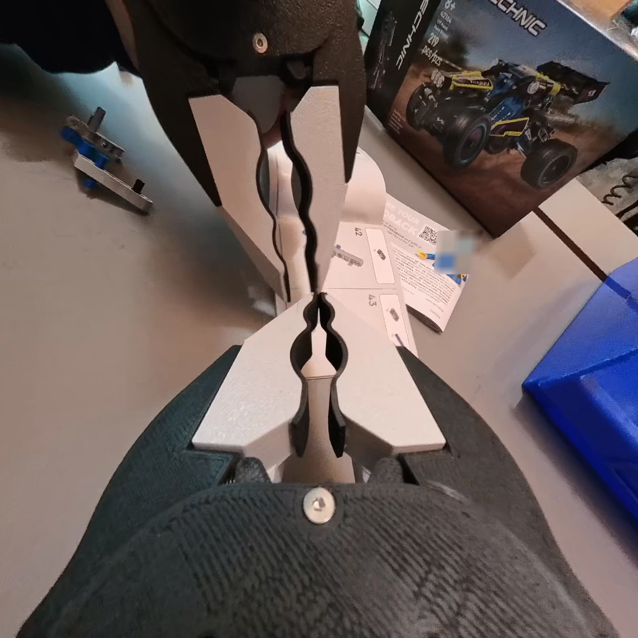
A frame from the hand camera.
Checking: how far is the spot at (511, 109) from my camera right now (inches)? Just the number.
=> 9.2
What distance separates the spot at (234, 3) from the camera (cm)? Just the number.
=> 9.8
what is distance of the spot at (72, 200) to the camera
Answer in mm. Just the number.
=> 180
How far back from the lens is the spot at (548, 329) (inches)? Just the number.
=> 10.3
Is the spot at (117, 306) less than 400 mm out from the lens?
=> yes
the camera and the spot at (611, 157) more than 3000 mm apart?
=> no
